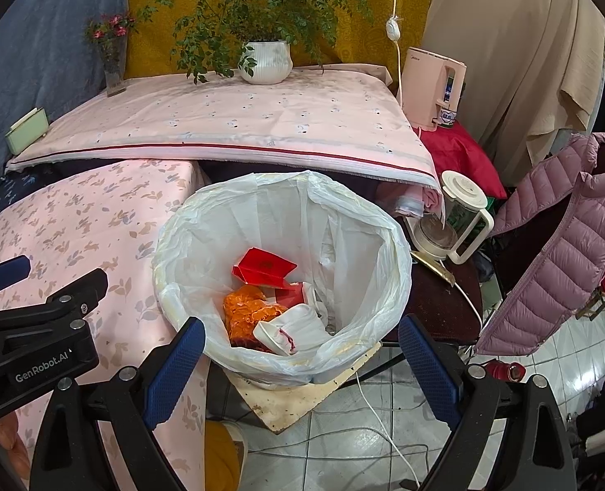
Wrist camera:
Along the camera's viewing axis, the kettle at (454, 220) is 0.55 meters out.
The red folded packet at (266, 266) lies at roughly 0.42 meters from the camera.
In the comparison between the tiled floor at (372, 422) and the orange wrapper at (247, 308), the closer to the camera is the orange wrapper.
The crumpled white paper cup at (296, 330) is at a depth of 0.36 meters.
The potted plant at (266, 62) has a depth from the camera of 0.57 meters.
Seen from the camera, of the surface at (300, 156) and the white plastic bag at (366, 237) the further one is the surface at (300, 156).
The scene depth at the pink cloth at (227, 122) is 0.41 meters.
The surface at (418, 181) lies at roughly 0.34 meters from the camera.
